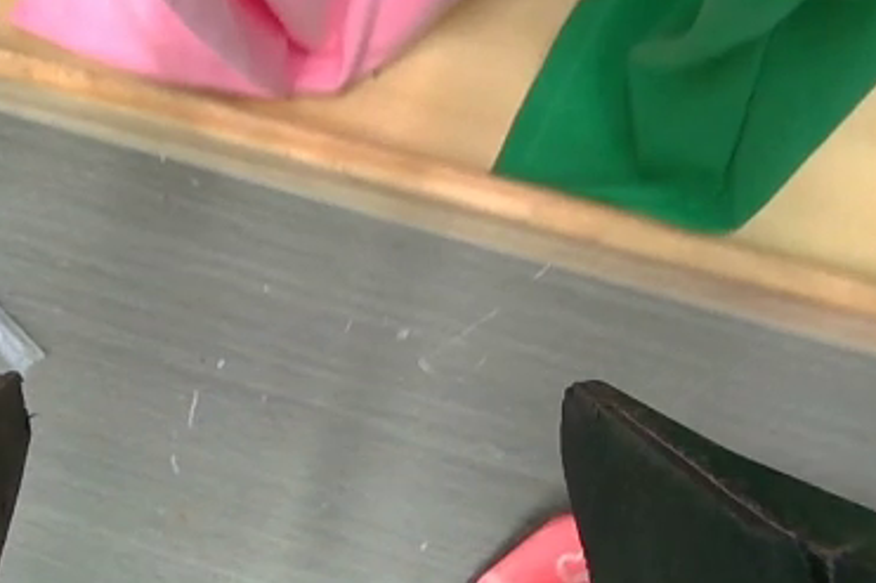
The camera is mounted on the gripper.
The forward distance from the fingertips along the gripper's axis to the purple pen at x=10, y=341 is 0.184 meters.
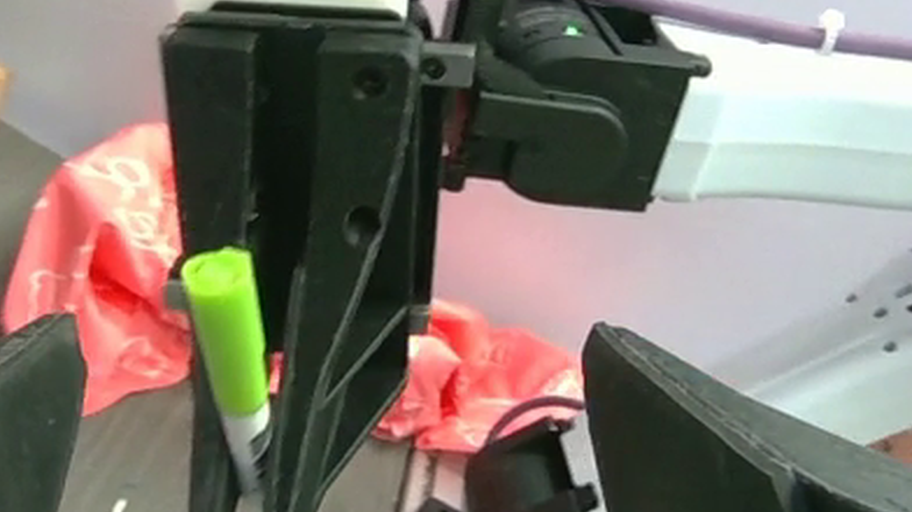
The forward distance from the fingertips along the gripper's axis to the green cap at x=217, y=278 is 0.016 meters.
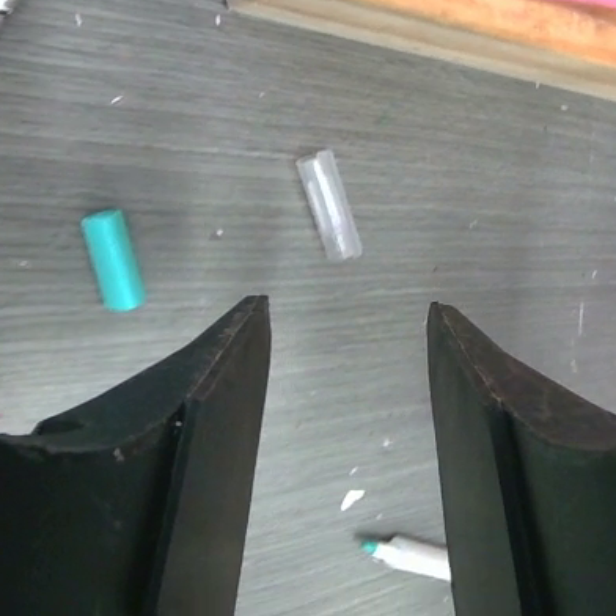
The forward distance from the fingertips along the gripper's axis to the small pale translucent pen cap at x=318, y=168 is 0.082 meters.
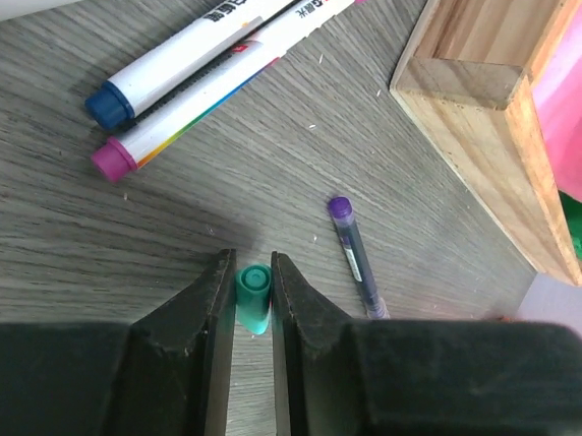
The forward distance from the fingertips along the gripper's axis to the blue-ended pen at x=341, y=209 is 0.032 meters.
